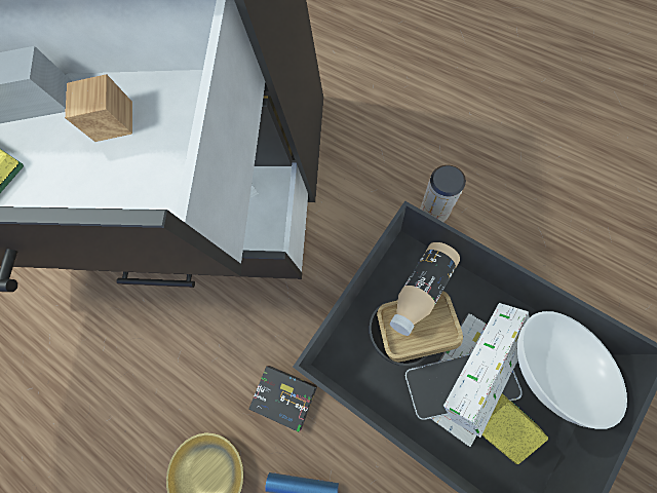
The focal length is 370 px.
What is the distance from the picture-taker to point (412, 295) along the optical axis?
507mm

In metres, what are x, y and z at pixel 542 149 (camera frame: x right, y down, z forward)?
(0.406, -0.184, 0.707)

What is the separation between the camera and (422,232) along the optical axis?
2.074ft

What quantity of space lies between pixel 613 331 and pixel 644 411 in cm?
10.3

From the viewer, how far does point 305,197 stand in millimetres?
697

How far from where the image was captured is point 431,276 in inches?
20.39

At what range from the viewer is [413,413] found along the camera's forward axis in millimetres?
599

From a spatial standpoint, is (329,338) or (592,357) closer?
(592,357)

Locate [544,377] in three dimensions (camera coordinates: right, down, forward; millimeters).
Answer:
(290, 176, 500)

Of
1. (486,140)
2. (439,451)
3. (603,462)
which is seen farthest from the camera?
(486,140)

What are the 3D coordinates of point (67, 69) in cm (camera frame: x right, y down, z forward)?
(-31.9, -21.6, 45.5)

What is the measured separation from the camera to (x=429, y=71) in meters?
0.79

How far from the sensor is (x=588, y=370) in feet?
1.69

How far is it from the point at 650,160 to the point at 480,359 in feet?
1.72

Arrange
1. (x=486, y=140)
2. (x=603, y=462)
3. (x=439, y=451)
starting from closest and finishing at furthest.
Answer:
(x=603, y=462) → (x=439, y=451) → (x=486, y=140)

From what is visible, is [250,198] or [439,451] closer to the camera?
[439,451]

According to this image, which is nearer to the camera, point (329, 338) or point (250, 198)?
point (329, 338)

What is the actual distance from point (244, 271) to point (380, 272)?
239mm

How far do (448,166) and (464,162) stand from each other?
6.60 inches

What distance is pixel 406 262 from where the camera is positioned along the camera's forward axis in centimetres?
67.0

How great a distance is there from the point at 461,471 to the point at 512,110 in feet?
2.15

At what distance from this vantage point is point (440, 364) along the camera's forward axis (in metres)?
0.57

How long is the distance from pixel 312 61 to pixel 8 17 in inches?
16.18
